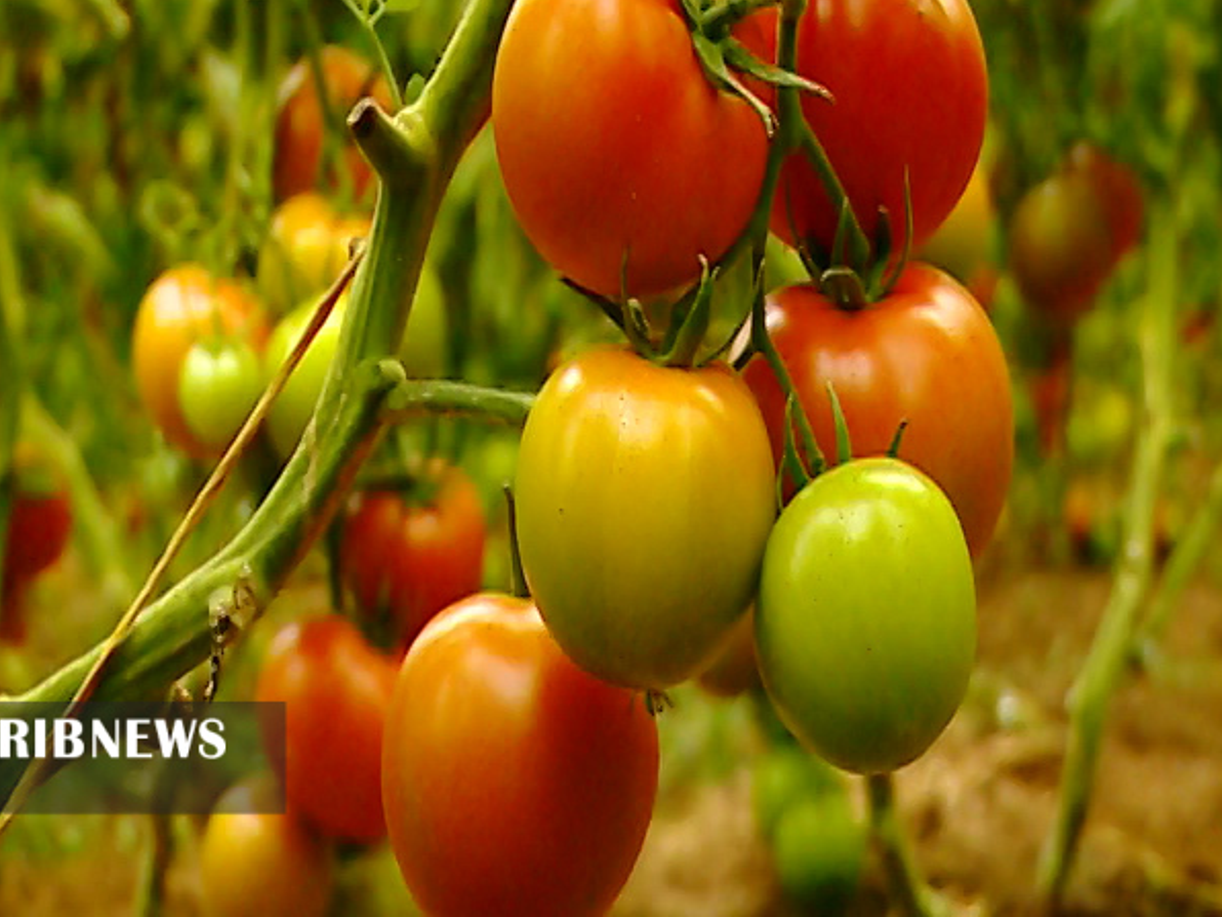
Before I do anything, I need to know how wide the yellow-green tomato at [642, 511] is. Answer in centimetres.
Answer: Approximately 4.7 cm
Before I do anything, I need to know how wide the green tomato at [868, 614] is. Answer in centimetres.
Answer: Approximately 4.0 cm
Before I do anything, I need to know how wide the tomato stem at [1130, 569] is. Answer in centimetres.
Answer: Approximately 1.5 cm
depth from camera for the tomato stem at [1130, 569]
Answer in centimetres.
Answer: Approximately 118.4 cm
